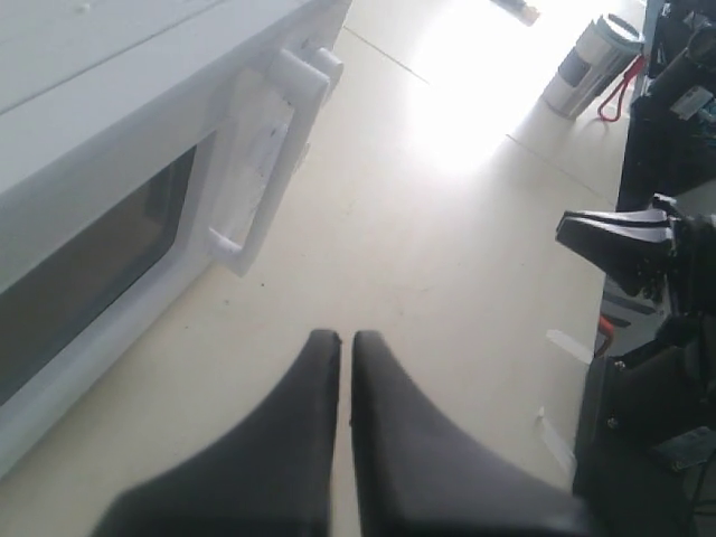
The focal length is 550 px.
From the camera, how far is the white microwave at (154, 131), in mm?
Close to 246 millimetres.
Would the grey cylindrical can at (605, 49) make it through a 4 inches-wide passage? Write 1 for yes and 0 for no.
1
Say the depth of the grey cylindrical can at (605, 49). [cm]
Roughly 79.9 centimetres from the viewpoint.
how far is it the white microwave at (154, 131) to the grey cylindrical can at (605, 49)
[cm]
Estimated: 74.7 centimetres.
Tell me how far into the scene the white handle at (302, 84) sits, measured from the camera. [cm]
31.6 centimetres or so.
